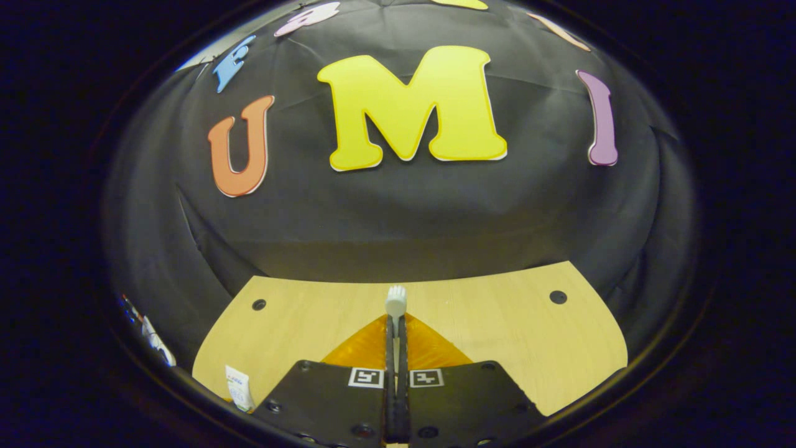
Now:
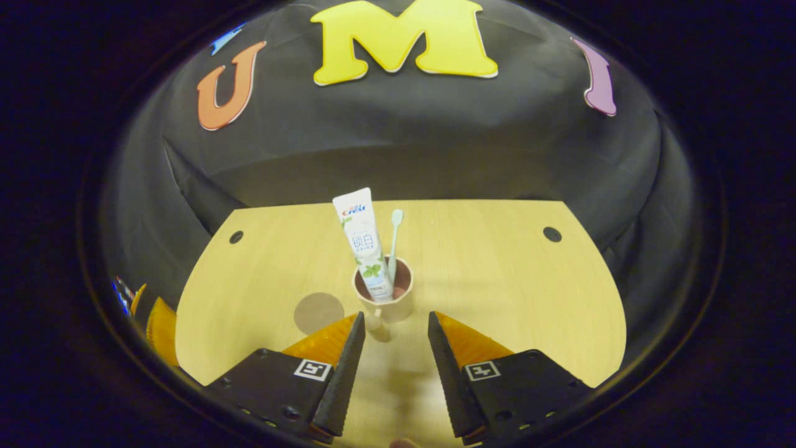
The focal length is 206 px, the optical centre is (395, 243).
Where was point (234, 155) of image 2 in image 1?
[254, 228]
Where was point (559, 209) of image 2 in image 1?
[566, 270]
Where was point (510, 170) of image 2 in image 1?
[519, 246]
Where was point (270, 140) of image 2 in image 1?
[291, 221]
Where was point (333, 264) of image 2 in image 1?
hidden
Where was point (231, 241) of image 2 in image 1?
[254, 307]
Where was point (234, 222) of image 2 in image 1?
[254, 288]
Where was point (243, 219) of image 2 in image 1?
[264, 288]
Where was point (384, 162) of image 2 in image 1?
[402, 250]
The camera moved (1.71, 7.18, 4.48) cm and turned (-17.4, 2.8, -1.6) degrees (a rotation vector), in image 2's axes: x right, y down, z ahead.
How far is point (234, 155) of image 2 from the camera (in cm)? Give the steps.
In image 1: (254, 228)
Lens distortion: too large to triangulate
Estimated depth ~ 37.1 cm
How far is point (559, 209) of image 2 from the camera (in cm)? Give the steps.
In image 1: (566, 270)
Lens distortion: too large to triangulate
Estimated depth ~ 42.5 cm
